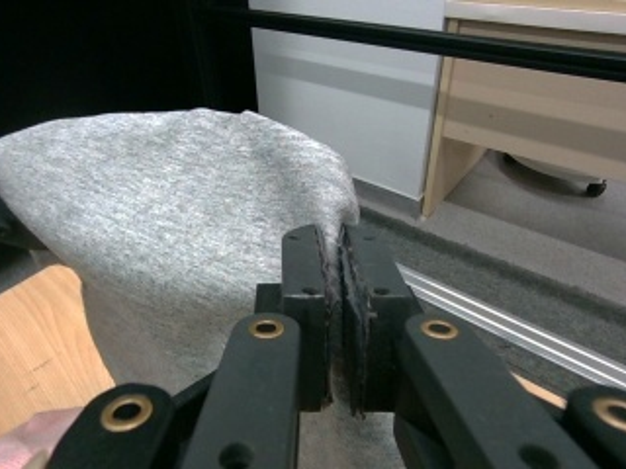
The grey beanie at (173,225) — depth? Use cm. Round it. 13
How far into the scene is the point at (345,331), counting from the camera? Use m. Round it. 0.09
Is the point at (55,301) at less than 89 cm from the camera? yep
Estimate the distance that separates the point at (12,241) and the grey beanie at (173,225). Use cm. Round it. 11
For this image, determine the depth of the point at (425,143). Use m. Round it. 1.38
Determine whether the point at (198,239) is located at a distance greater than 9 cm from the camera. yep
